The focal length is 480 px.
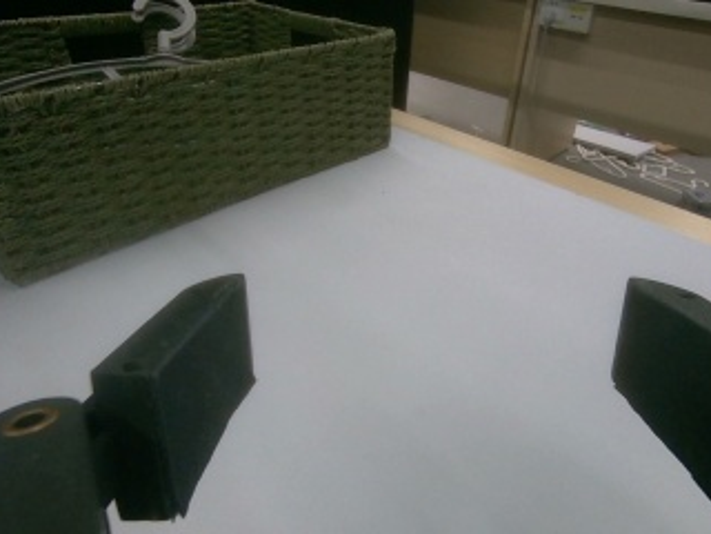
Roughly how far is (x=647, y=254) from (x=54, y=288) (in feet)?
1.446

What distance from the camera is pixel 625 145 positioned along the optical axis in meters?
2.181

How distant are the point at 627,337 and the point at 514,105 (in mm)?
1874

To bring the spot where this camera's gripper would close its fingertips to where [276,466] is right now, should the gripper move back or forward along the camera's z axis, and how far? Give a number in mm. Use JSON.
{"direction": "forward", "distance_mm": 121}

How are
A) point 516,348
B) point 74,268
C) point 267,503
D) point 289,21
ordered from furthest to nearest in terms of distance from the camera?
point 289,21, point 74,268, point 516,348, point 267,503

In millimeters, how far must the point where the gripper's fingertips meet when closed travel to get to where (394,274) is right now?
241

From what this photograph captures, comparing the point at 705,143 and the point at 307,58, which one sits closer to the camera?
the point at 307,58

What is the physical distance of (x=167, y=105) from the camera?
14.08 inches

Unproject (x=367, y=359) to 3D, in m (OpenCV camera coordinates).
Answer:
(0.008, 0.055, 0.286)

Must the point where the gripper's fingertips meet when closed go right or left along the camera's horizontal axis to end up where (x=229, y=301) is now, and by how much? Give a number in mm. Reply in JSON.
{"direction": "left", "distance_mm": 39}

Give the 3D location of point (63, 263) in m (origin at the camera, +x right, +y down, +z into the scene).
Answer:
(-0.206, -0.002, 0.354)

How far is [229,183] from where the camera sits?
422 mm

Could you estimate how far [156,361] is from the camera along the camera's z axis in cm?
6.9

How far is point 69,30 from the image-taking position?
1.690 ft

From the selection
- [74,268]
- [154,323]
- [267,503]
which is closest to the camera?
[154,323]

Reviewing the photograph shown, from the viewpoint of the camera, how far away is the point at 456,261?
365 millimetres

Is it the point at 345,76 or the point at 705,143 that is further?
the point at 705,143

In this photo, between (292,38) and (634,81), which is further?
(634,81)

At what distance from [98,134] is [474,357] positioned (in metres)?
0.287

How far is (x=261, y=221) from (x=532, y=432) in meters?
0.269

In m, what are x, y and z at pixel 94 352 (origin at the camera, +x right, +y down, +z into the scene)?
(-0.153, 0.051, 0.293)

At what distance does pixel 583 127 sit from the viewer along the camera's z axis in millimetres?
2299

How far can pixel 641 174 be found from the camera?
1994 millimetres

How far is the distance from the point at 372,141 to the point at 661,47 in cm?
132.0

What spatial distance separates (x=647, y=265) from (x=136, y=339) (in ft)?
1.260

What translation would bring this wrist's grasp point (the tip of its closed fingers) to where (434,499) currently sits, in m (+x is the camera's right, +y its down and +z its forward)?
(0.020, 0.097, 0.105)

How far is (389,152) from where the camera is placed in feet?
1.745
